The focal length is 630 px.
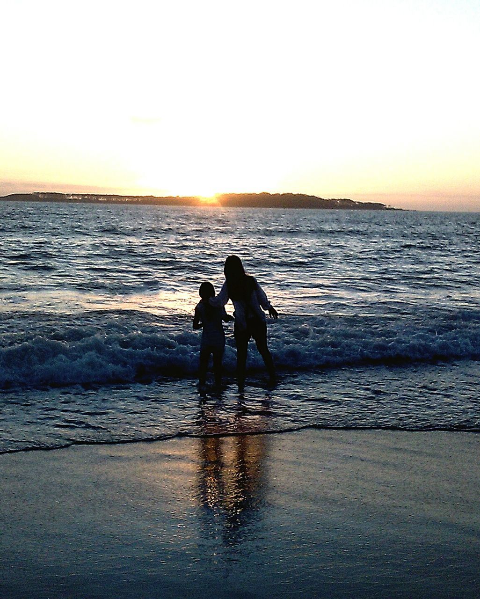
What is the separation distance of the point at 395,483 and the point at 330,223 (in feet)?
226

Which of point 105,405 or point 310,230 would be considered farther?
point 310,230

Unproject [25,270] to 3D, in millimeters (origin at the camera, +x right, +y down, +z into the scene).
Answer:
(-6895, -942, 20281)

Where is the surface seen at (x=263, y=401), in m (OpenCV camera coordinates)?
(0.29, 1.26, 7.79)

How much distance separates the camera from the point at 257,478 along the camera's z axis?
5191 mm

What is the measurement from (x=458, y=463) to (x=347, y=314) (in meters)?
8.57

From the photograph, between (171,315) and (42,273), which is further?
(42,273)

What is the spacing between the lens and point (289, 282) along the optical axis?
65.9ft

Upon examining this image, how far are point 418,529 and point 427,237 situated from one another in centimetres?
5047

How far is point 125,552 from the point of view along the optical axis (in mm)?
3928

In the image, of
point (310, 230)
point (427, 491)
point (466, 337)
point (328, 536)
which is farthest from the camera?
point (310, 230)

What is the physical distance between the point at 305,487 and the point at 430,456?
1.48m

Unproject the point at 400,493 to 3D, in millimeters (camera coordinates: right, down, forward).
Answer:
(1248, 1510, 4891)

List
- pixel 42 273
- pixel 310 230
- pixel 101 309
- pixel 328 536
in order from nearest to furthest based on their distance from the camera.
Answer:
1. pixel 328 536
2. pixel 101 309
3. pixel 42 273
4. pixel 310 230

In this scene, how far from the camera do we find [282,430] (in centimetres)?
657

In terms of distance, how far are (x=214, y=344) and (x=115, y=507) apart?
3951 mm

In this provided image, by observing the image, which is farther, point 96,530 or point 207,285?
point 207,285

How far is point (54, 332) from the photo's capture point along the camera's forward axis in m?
10.8

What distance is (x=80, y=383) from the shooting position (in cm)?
873

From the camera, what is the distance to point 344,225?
6944 centimetres

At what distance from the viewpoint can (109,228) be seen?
44594mm

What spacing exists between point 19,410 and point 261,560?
14.4 feet

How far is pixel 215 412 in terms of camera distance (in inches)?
287
